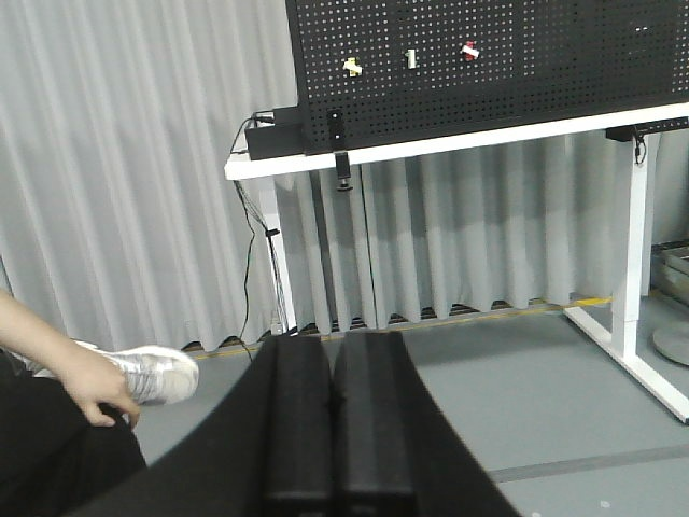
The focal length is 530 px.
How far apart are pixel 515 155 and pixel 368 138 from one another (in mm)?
939

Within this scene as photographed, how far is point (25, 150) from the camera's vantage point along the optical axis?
1824 mm

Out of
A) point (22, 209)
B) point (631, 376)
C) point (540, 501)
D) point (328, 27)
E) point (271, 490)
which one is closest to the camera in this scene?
point (271, 490)

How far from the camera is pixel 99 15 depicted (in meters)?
1.715

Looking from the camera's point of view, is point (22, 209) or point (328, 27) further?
point (22, 209)

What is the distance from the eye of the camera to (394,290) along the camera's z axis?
2.070 metres

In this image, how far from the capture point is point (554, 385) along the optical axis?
1648 mm

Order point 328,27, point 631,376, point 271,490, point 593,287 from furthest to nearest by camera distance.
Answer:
point 593,287
point 631,376
point 328,27
point 271,490

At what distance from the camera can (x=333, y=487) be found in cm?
7.3

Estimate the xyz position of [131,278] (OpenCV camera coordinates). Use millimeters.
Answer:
(-755, 165, 2000)

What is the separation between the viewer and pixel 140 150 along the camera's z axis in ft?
6.128

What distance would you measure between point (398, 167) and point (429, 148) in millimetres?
717

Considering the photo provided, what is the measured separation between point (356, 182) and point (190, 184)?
598 mm

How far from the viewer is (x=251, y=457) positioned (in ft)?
0.242

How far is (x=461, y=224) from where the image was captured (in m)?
2.009

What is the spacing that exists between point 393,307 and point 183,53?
3.929 feet

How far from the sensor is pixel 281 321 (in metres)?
1.531

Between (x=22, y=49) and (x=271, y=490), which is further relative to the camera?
(x=22, y=49)

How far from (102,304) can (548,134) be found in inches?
63.52

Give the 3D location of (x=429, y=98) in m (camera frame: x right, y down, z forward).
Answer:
(0.209, -0.296, 1.153)

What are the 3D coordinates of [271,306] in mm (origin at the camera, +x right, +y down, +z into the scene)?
(-238, 282, 2074)

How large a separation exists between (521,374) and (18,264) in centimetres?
178.8

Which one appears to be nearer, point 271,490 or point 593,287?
point 271,490
